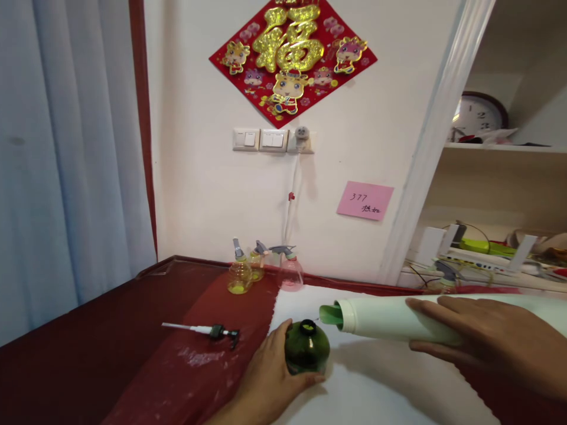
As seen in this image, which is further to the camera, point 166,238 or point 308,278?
point 166,238

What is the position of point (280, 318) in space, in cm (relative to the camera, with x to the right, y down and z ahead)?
(-0.7, 34.1, 45.3)

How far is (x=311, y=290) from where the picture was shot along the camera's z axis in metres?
0.58

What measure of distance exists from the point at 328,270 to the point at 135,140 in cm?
78.4

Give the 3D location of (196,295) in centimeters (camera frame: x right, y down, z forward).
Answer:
(-25.0, 31.5, 53.3)

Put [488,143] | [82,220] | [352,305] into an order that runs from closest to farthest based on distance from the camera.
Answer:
[352,305]
[82,220]
[488,143]

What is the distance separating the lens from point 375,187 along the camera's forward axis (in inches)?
22.33

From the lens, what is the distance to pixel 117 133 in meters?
0.44

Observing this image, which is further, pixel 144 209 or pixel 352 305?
pixel 144 209

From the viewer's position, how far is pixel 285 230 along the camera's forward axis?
631 mm

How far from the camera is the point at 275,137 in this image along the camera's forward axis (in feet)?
1.81

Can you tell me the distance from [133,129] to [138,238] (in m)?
0.41

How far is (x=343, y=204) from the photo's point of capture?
0.59 metres

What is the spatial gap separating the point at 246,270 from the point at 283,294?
14.3 cm

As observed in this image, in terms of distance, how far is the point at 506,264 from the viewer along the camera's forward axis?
682 mm

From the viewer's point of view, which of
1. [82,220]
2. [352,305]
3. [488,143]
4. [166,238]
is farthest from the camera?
[166,238]

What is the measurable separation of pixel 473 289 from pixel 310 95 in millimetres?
950

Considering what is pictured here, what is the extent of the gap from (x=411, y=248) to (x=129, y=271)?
0.95m

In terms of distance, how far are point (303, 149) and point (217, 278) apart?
60.2 cm

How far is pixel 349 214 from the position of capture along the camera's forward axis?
599mm

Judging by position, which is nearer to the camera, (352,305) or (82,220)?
(352,305)

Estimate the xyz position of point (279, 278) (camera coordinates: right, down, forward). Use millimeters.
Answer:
(-13, 277, 594)

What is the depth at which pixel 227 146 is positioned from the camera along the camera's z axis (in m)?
0.58
